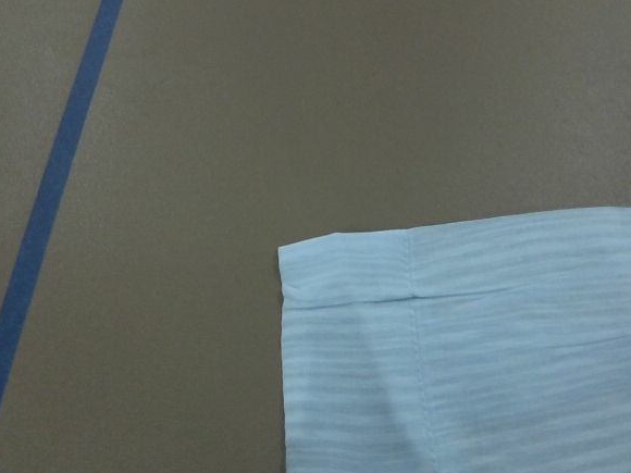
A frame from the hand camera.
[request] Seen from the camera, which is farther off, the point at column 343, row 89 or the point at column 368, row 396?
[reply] the point at column 343, row 89
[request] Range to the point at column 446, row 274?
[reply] 18.5 cm
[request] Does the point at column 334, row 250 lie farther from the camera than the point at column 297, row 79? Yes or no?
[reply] no
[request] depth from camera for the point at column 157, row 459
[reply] 16.5 cm
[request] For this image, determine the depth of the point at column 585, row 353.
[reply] 17.4 cm
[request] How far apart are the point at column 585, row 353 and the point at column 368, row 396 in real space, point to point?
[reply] 7.7 cm
